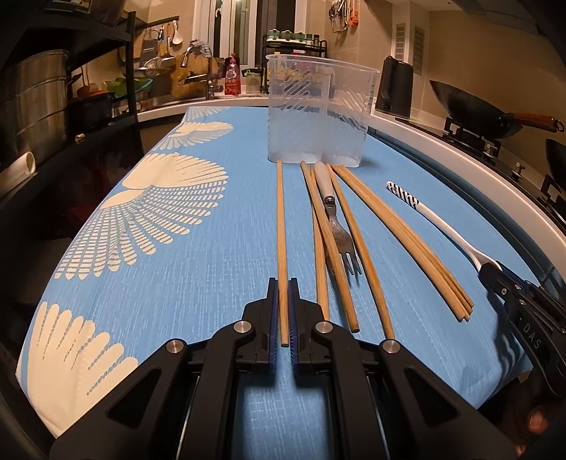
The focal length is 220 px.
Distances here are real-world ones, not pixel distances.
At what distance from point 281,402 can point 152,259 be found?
0.128 m

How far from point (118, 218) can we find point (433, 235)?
0.315 m

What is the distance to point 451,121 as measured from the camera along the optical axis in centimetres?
50.3

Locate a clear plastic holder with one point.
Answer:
(318, 113)

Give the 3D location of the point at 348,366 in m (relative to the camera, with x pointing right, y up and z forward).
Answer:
(0.021, -0.044, 0.058)

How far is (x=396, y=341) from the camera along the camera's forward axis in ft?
0.217

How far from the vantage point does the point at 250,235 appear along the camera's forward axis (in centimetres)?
17.0

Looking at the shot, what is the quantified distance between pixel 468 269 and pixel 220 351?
20.6 cm

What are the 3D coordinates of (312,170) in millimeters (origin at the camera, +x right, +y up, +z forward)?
(37, 76, 266)

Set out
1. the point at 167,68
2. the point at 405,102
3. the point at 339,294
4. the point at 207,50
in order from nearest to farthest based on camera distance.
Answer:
the point at 339,294
the point at 405,102
the point at 207,50
the point at 167,68

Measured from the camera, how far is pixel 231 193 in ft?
0.730

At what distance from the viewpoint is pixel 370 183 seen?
263 mm

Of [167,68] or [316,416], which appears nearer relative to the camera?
[316,416]

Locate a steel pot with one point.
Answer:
(32, 103)

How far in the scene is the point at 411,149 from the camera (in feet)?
1.342

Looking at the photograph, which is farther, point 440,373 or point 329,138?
point 329,138

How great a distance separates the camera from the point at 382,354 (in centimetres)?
6.2

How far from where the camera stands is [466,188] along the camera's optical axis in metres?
0.284

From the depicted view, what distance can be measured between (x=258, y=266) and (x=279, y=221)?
55mm

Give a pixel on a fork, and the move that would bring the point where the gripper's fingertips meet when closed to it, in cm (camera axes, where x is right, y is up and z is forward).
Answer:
(340, 237), offset (4.2, 3.0, 2.9)
